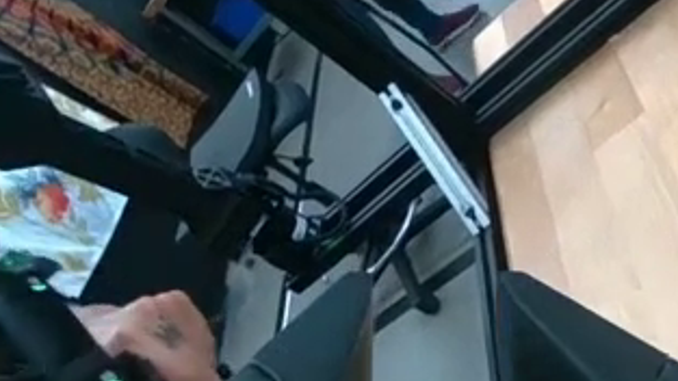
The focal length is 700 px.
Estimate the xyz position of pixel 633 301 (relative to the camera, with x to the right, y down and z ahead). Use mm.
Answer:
(179, 67, 419)

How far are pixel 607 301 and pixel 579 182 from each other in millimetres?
114

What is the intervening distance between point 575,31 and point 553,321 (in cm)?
57.9

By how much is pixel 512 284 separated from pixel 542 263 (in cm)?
42.5

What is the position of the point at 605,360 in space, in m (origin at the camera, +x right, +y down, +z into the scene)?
(0.029, 0.018, 0.075)

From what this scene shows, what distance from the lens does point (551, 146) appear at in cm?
57.5

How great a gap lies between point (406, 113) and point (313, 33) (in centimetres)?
10.8

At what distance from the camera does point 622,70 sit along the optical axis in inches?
21.72

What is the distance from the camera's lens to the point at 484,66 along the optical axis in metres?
0.753

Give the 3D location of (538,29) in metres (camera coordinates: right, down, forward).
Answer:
(0.183, -0.147, 0.637)

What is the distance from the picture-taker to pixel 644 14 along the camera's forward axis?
569 mm

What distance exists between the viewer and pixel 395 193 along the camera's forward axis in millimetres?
758

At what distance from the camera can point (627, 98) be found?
0.528 metres

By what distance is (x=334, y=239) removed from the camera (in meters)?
0.814

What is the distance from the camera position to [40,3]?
3.539 meters

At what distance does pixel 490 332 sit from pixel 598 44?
268 millimetres

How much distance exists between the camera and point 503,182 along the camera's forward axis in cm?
60.5
